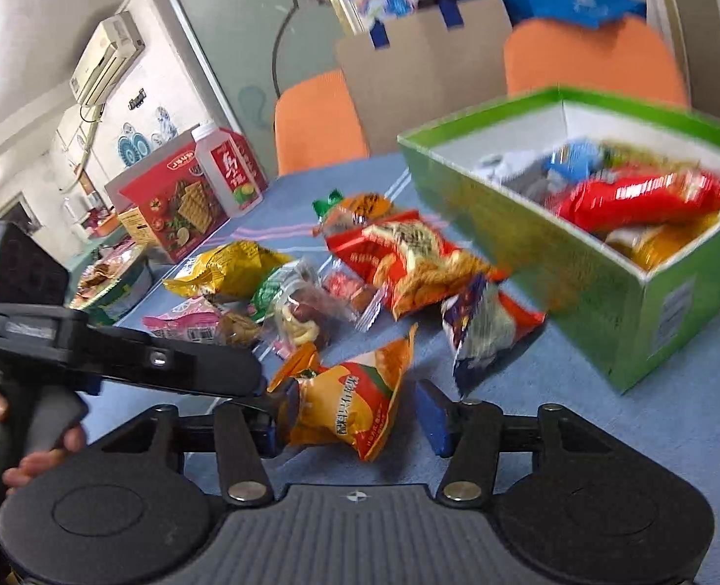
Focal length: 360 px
Input: quick q: the green cardboard box near (576, 290) farther from cam than the surface at (121, 371)?
Output: yes
Input: Distance of the surface at (209, 67) from the lens?
Output: 46.0 inches
Input: depth of the red carton near (174, 206)
Output: 18.3 inches
Input: Estimate the distance that separates the surface at (386, 380) and the red carton near (174, 206).
Output: 17.7 inches
